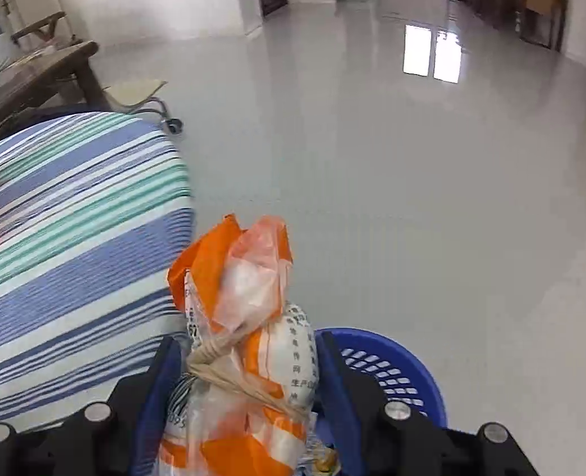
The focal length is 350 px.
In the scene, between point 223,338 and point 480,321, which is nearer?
point 223,338

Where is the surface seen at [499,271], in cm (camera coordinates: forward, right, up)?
(77.7, 53.9, -7.6)

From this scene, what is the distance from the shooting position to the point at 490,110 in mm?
1376

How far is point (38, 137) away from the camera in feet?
1.361

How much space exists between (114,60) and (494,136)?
8.828 feet

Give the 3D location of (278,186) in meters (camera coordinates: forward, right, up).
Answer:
(1.025, -0.041, 0.155)

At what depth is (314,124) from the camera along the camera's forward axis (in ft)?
4.169

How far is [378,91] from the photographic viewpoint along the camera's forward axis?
1477 mm

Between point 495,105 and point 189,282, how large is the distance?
5.948 feet

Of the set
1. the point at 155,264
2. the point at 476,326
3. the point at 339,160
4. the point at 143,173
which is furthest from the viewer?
the point at 339,160

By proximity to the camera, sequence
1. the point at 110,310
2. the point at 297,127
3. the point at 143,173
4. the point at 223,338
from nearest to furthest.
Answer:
the point at 223,338, the point at 110,310, the point at 143,173, the point at 297,127

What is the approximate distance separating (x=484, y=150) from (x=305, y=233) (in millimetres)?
817

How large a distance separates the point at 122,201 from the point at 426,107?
1.431 meters

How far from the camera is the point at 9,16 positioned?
2041mm

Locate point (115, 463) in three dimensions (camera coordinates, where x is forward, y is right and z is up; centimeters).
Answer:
(5.5, -3.7, -4.8)

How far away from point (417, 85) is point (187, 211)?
1636 mm

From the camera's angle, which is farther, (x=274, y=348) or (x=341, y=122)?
(x=341, y=122)

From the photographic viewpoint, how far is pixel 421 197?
3.178 ft

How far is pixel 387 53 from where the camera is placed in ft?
6.147

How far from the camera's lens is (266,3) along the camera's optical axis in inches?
102.64

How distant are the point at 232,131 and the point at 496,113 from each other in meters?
1.224

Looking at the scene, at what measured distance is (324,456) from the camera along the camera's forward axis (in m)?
0.432

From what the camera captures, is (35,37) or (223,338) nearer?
(223,338)
